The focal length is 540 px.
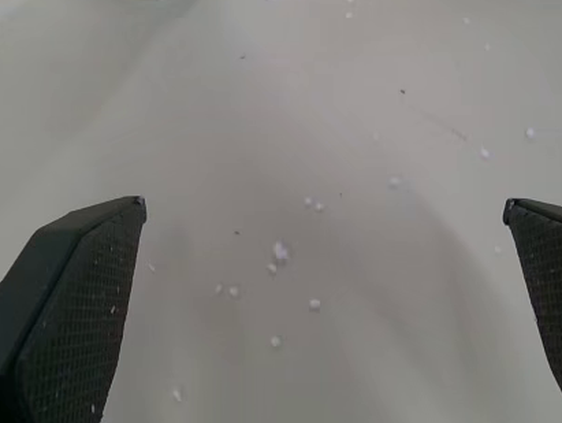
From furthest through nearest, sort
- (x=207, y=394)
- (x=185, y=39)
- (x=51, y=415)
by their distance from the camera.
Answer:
(x=185, y=39) > (x=207, y=394) > (x=51, y=415)

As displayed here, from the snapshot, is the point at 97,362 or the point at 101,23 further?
the point at 101,23

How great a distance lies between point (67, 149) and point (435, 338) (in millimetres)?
118

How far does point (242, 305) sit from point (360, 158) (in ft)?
0.187

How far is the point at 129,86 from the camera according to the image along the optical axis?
0.176 meters

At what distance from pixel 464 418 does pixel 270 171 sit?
8.2cm

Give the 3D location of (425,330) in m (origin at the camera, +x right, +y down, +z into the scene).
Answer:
(0.037, 0.030, 0.141)

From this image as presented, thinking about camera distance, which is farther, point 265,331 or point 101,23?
point 101,23

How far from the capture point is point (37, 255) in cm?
7.3

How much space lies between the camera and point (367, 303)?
0.472 ft

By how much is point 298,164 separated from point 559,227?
0.284 feet

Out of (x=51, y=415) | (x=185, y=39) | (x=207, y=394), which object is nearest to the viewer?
(x=51, y=415)

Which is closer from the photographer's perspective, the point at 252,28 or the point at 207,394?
the point at 207,394

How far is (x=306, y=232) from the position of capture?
15.2cm

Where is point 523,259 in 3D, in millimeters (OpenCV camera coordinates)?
(44, 9, 100)

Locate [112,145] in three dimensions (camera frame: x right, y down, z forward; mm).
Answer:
(-51, -20, 164)

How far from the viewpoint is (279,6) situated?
0.195 meters

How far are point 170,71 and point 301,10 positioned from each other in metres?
0.054

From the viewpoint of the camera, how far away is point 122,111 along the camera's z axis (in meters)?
0.171

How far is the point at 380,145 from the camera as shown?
6.53 inches

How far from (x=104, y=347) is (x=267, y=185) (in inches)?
3.31

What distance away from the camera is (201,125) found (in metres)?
0.168

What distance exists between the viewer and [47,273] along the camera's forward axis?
0.069 metres
